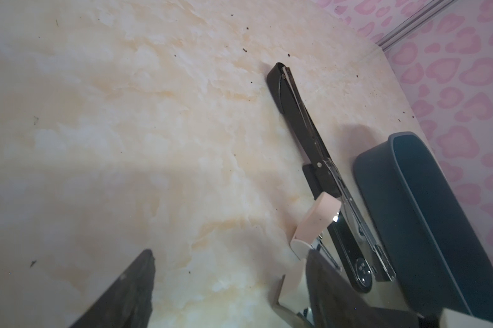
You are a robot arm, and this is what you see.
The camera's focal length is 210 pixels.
**Which horizontal direction in the frame leads the long black stapler at (321, 173) to the dark teal plastic tray at (445, 274)?**
Right.

**On the screen, which way vertically is the dark teal plastic tray at (445, 274) from the long black stapler at (321, 173)? Up or down?**
Down.

